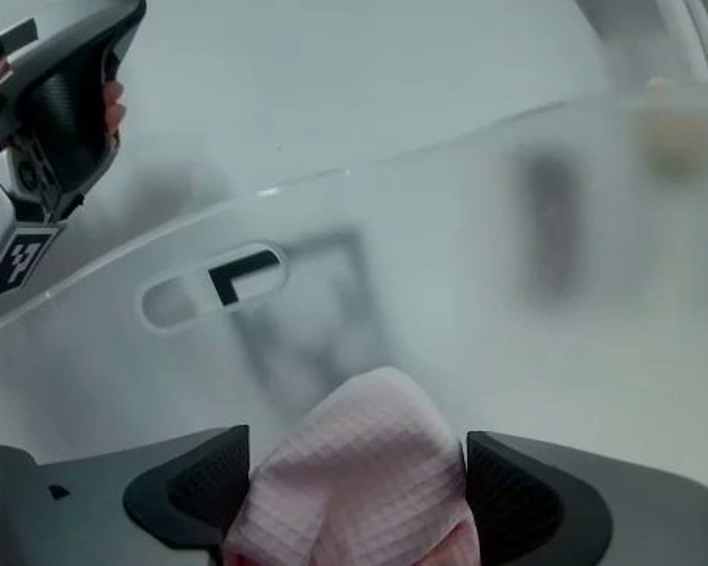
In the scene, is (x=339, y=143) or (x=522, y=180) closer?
(x=339, y=143)

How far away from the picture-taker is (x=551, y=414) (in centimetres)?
39.3

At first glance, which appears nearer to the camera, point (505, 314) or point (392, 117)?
point (392, 117)

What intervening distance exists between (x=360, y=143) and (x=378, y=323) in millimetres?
217

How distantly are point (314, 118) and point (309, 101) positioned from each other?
0.022 meters

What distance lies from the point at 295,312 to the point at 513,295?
33.8cm

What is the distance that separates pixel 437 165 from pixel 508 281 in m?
0.209

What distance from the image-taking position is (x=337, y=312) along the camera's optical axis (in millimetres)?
277

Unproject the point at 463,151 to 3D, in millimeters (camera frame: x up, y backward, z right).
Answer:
(191, -301, 154)

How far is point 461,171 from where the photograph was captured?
11.97 inches

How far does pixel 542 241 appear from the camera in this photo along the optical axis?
1.158 ft

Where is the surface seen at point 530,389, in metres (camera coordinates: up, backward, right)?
(-0.203, -0.372, 0.354)

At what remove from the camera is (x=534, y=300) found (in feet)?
1.166

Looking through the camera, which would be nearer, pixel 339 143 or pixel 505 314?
pixel 339 143

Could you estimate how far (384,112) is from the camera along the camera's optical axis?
0.851ft

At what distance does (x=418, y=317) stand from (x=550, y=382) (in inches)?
14.72

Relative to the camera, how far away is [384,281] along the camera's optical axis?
0.291 m

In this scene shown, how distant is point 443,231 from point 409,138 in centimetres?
12.7

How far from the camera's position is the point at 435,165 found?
0.954 feet

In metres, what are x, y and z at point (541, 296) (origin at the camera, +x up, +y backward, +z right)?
(-0.016, -0.359, 0.337)

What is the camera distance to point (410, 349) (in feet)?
1.003
